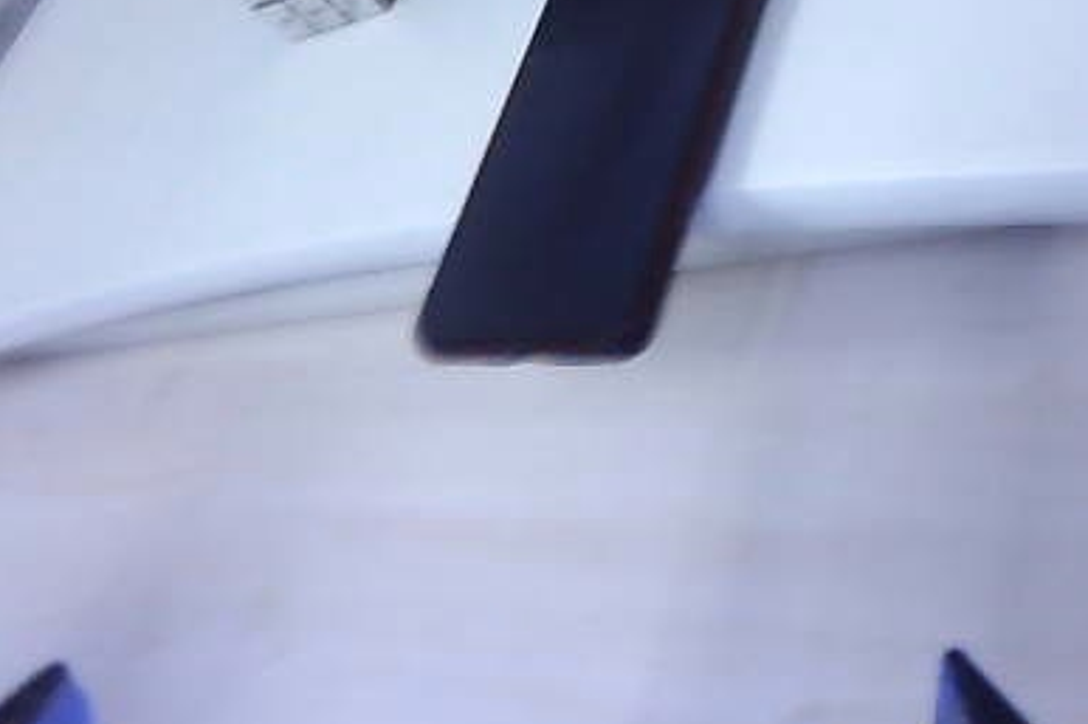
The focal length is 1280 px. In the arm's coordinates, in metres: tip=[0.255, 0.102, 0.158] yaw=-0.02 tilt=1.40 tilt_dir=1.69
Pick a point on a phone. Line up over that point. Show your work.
Phone: pixel (627, 83)
Going straight down, the gripper lands: below the picture
Offset right in the picture ≈ -0.063 m
Offset up in the picture ≈ 0.192 m
Picture right, in the arm's axes = (cos(yaw), sin(yaw)) = (cos(-0.02), sin(-0.02)) = (1.000, -0.020)
Picture up, in the arm's axes = (-sin(yaw), cos(yaw)) = (0.020, 1.000)
Move = offset right · picture right + offset up · picture up = -0.063 · (1.000, -0.020) + 0.192 · (0.020, 1.000) = (-0.059, 0.193) m
Goal = tip + move = (0.255, 0.102) + (-0.059, 0.193) = (0.196, 0.295) m
Distance to move = √((-0.059)² + 0.193²) = 0.202 m
Lined up before moving (within 0.02 m)? 0.202 ≥ 0.02, so no
